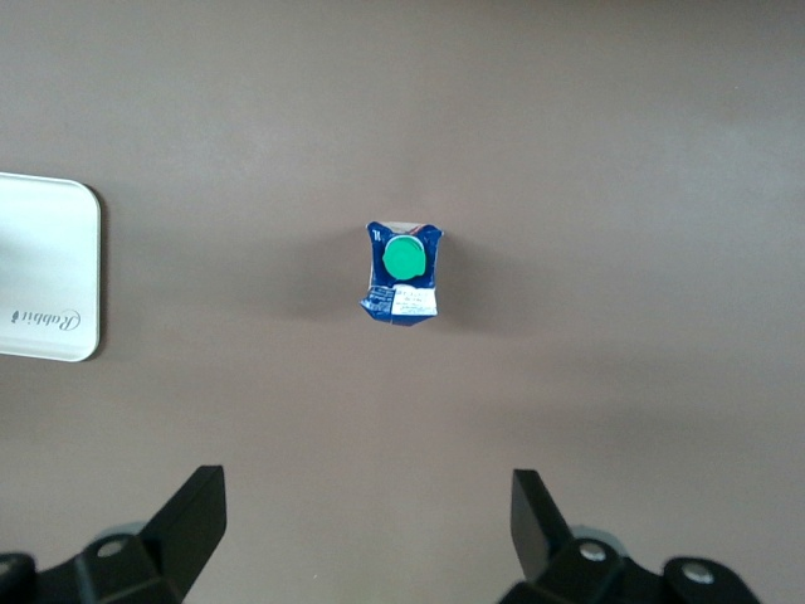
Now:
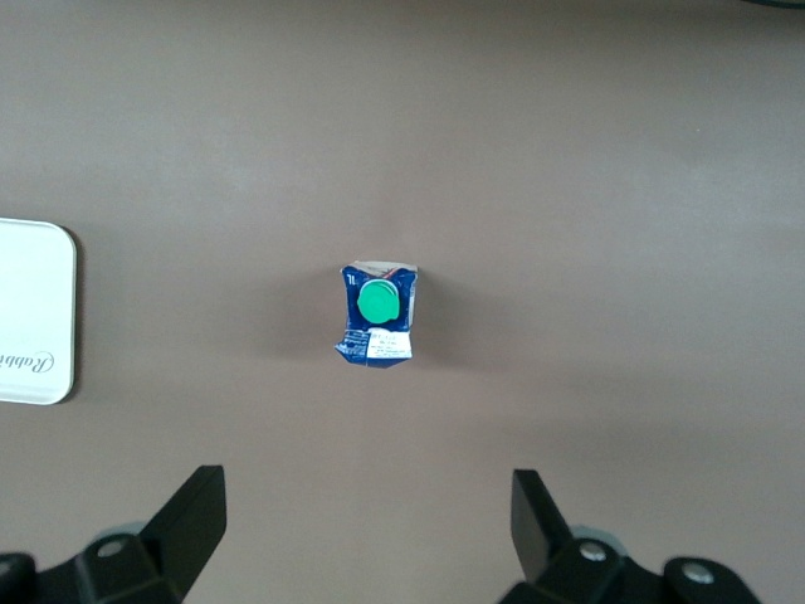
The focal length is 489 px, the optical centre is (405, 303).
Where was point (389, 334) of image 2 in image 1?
[414, 290]
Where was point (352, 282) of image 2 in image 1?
[378, 238]
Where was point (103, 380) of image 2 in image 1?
[128, 338]
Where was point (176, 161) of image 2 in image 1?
[197, 118]
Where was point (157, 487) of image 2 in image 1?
[182, 443]
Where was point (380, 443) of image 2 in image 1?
[400, 405]
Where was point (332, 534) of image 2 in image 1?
[352, 492]
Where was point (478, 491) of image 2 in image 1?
[496, 453]
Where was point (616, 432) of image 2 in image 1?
[637, 398]
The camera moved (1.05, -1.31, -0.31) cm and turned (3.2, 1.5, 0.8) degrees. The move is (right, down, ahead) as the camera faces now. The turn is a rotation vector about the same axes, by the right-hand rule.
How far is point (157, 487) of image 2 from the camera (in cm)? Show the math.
Match in image 1: (182, 443)
Lens distortion: small
Corrected for the turn = (182, 443) rotated by (-3.2, -1.5, -0.8) degrees = (164, 478)
Disparity in y = 478 − 487 = -9 px, too small to triangulate
Depth ≈ 61.0 cm
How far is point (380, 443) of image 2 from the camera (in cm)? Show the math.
Match in image 1: (400, 405)
Lens distortion: small
Corrected for the turn = (400, 405) rotated by (-3.2, -1.5, -0.8) degrees = (389, 434)
Disparity in x = 389 − 380 = 9 px, too small to triangulate
Depth ≈ 60.0 cm
